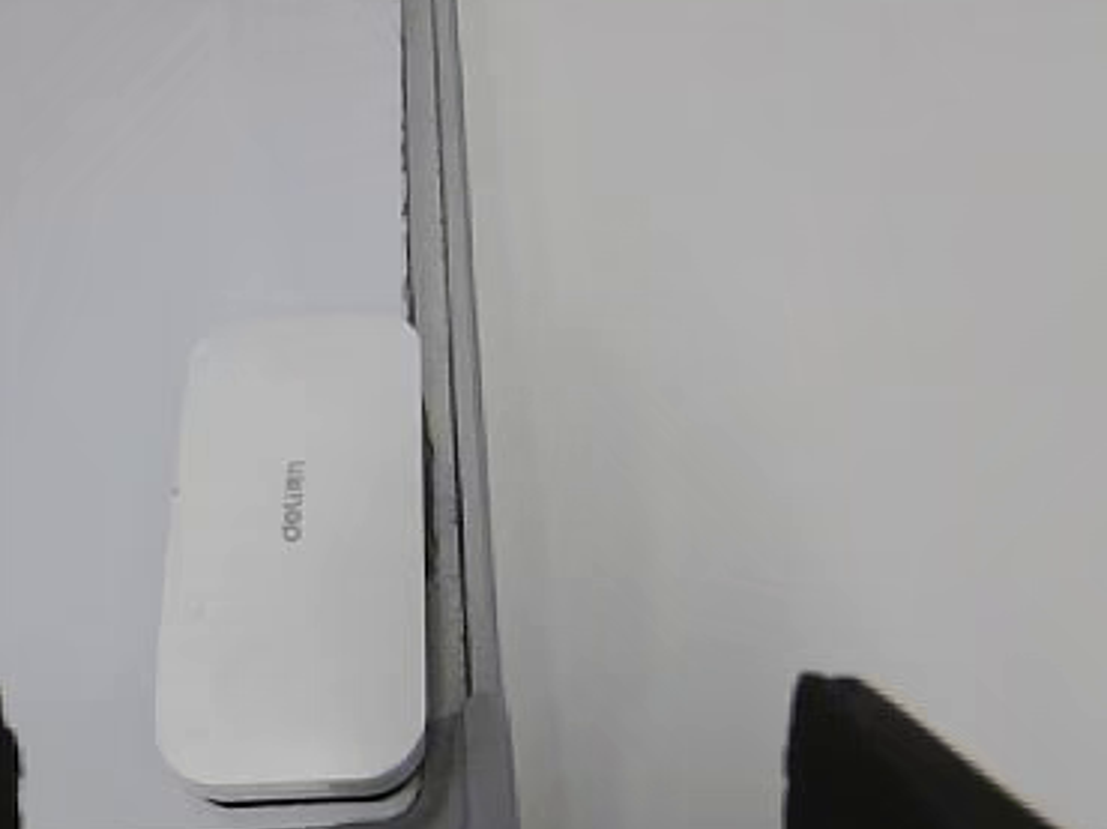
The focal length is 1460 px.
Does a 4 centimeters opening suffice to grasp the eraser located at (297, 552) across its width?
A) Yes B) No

B

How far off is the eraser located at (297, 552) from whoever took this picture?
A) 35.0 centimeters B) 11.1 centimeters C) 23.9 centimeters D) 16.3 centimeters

A

